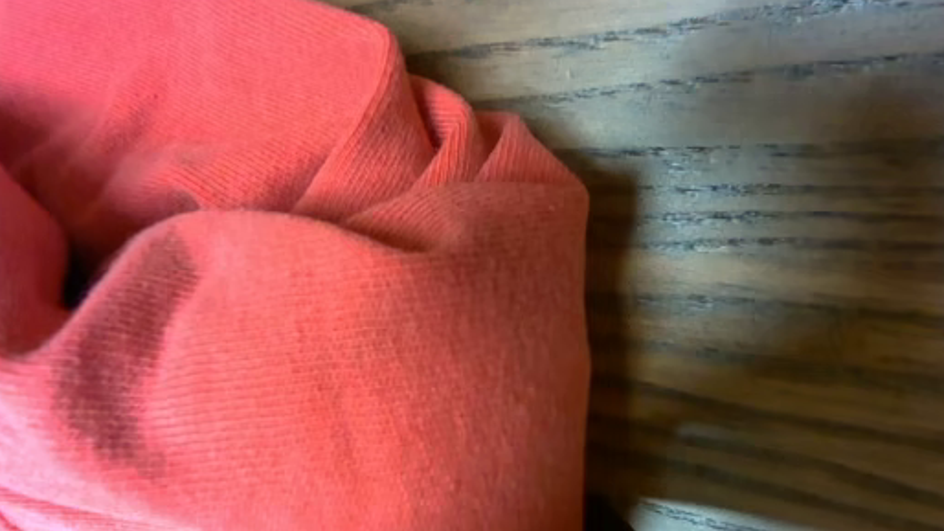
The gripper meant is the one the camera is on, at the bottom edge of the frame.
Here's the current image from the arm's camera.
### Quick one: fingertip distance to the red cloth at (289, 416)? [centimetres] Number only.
3.9

